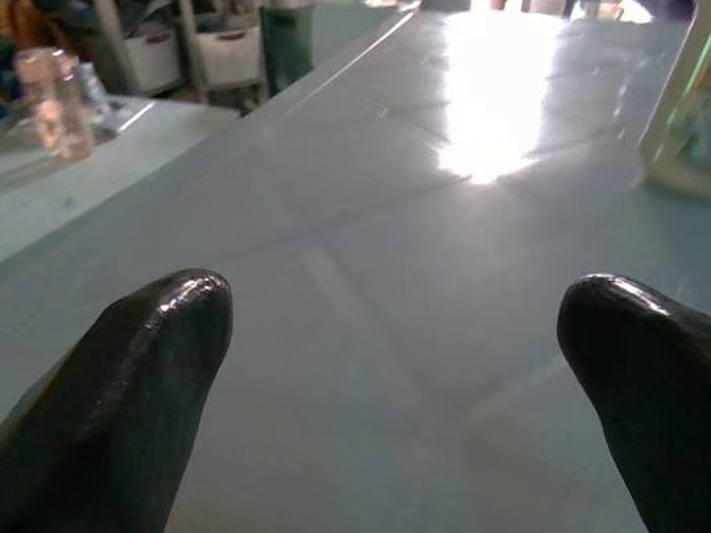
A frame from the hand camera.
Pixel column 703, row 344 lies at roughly 0.069 metres from the camera.
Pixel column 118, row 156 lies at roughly 0.978 metres from the camera.
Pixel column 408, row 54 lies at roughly 0.502 metres from the camera.
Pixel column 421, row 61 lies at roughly 0.477 metres from the camera.
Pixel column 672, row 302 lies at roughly 0.080 metres from the camera.
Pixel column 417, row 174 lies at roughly 0.277 metres from the camera.
